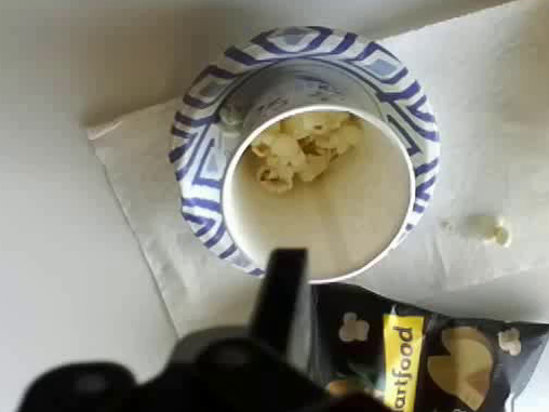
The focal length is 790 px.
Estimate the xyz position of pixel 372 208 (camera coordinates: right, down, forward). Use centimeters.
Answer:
(5.7, 0.1, 45.3)

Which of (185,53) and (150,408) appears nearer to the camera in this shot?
(150,408)

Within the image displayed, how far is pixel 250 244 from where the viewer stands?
1.498ft

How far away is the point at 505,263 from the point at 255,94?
21.3 cm

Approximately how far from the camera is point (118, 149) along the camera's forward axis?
1.539ft

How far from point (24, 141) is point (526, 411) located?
390mm

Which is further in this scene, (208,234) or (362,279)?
(362,279)

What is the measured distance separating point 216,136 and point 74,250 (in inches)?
5.05

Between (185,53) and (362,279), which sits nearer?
(185,53)

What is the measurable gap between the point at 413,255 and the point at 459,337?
0.200 ft

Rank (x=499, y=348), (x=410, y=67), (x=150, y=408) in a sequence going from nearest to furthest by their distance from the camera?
(x=150, y=408) < (x=410, y=67) < (x=499, y=348)

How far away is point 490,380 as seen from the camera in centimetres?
50.9

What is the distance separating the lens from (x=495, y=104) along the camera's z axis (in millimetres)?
469

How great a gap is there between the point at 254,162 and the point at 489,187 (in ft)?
0.49

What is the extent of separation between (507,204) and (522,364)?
0.11 meters

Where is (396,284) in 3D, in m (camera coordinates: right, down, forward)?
(0.080, 0.052, 0.515)

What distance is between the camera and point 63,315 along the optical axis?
1.677 feet

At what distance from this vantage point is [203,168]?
43.3cm

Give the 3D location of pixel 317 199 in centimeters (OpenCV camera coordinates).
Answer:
(2.6, -0.4, 46.6)

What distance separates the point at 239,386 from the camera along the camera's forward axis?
110mm

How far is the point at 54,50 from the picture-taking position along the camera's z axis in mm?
446

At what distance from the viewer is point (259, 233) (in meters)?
0.46

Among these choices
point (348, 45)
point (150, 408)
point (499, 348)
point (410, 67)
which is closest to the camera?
point (150, 408)
